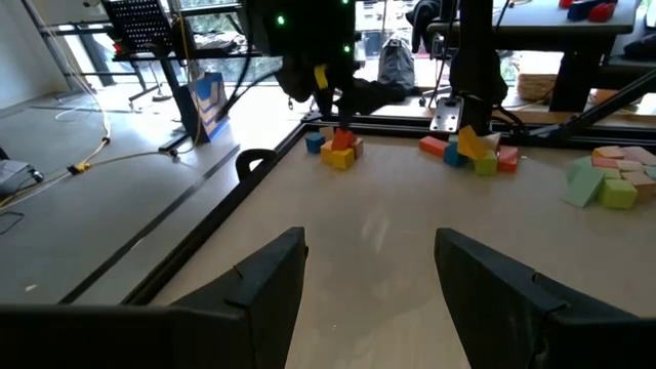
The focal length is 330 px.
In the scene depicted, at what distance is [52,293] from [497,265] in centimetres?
220.3

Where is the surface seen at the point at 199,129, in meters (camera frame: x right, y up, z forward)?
(-1.167, 0.517, 2.929)

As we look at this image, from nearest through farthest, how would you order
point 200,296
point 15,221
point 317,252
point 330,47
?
1. point 200,296
2. point 330,47
3. point 317,252
4. point 15,221

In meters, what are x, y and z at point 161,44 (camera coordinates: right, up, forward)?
(-1.127, 0.953, 2.185)

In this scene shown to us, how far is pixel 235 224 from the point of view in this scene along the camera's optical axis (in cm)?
51.7

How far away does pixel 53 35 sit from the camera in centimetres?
397.3

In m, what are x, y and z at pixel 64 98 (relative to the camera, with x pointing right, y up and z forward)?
(-3.616, 1.207, 4.442)

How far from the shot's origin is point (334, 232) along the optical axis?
1.588 ft

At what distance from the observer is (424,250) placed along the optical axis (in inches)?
17.14

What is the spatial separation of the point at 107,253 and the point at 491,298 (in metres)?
2.248

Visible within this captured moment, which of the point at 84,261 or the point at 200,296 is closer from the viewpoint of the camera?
the point at 200,296

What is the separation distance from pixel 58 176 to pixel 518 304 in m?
3.475

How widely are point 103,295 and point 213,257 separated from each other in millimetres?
1553

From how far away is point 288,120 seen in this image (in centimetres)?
318.9

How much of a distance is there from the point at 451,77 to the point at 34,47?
5.662 meters

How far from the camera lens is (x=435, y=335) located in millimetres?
339

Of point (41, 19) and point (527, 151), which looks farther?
point (41, 19)

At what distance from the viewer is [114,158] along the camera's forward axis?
2.876 m

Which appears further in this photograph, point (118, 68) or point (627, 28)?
point (118, 68)

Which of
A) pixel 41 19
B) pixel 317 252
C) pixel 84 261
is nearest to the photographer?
pixel 317 252

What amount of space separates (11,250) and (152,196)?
809mm

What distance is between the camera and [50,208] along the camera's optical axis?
2316mm

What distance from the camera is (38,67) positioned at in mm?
4311
